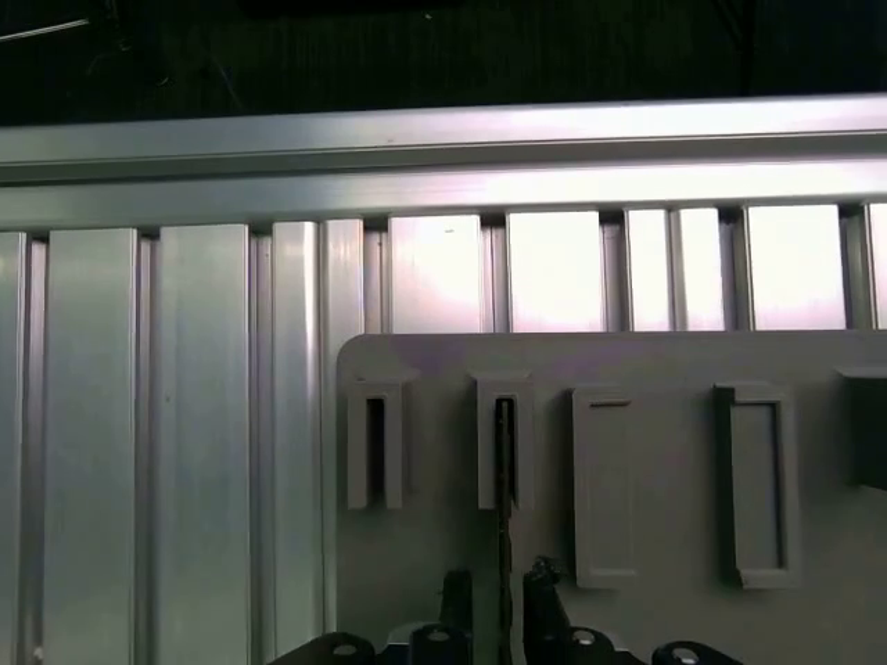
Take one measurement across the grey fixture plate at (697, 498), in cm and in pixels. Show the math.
Real size: about 9.4 cm
Edges: (612, 334), (612, 632)
Size in pixels = 632 - 334 = 298 px
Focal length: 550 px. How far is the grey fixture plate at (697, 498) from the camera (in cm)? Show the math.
Depth = focal length * real size / size in pixels = 550 * 9.4 / 298 = 17.3 cm
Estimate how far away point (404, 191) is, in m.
0.18
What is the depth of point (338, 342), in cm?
18.3
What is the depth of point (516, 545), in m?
0.17
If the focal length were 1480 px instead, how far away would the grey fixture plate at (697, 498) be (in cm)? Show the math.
Depth = focal length * real size / size in pixels = 1480 * 9.4 / 298 = 46.7 cm
